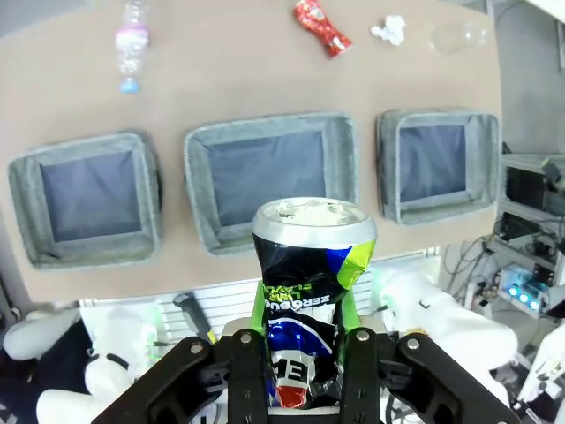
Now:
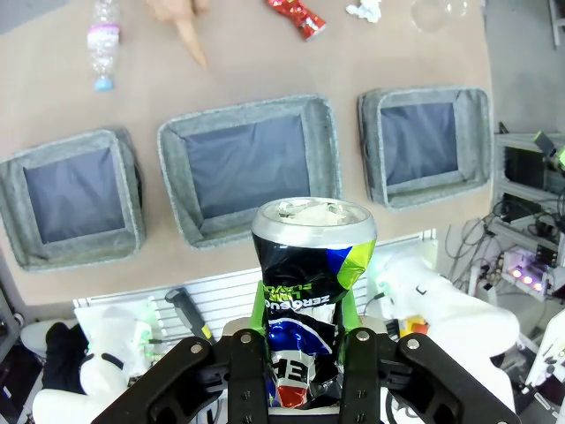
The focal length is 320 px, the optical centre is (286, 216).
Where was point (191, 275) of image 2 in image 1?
[204, 281]
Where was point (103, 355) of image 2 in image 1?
[109, 355]
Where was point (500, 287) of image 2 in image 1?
[496, 304]
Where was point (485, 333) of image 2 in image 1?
[485, 347]
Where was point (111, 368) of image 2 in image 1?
[117, 369]
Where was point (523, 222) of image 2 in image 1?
[522, 240]
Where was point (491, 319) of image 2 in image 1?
[491, 334]
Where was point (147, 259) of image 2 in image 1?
[162, 263]
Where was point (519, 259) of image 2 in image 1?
[515, 277]
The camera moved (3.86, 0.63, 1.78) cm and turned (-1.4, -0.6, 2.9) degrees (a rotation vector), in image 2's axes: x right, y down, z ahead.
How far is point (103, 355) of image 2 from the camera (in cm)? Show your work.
Match in image 1: (109, 355)
Lens distortion: too large to triangulate
Depth by eye: about 57.9 cm
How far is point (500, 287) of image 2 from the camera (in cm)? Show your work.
Match in image 1: (496, 304)
Lens distortion: too large to triangulate
Depth by eye: about 204.7 cm
